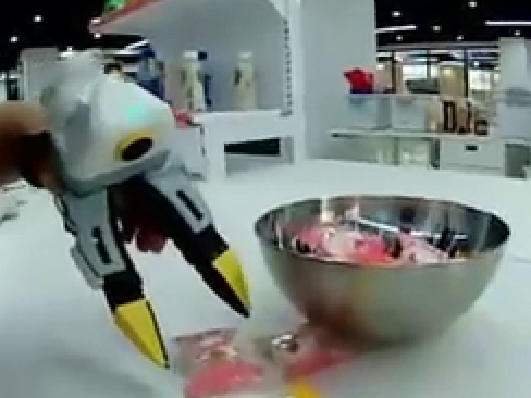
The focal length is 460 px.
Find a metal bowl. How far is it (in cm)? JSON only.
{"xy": [364, 303], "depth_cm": 28.0}
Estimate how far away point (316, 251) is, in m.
0.391
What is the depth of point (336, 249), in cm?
38.7
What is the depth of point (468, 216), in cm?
37.7
